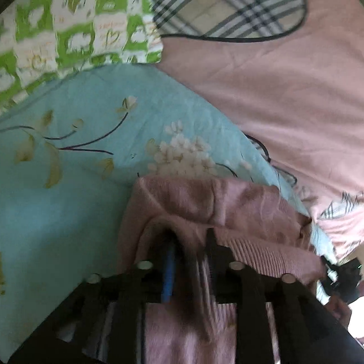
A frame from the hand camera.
Prompt: Estimate how far from the lens the small dusty-pink knitted garment located at 222,207 is.
Options: 0.294 m | 0.076 m | 0.149 m
Response: 0.149 m

Prompt: camera to the teal floral bedsheet located at 54,201 distance pls
Options: 0.043 m | 0.092 m | 0.020 m | 0.009 m
Response: 0.092 m

Prompt: How far from the camera would you say point 218,176 is?
Options: 0.177 m | 1.303 m | 0.344 m | 0.670 m
Response: 0.177 m

Prompt: Tell me the depth offset from point 78,268 to point 260,162.
Options: 0.076 m | 0.136 m | 0.244 m
Response: 0.136 m

Prompt: Compare the depth of the pink quilt located at 292,98 and point 203,305. Which is farther?
Options: point 203,305 | the pink quilt located at 292,98
Response: the pink quilt located at 292,98

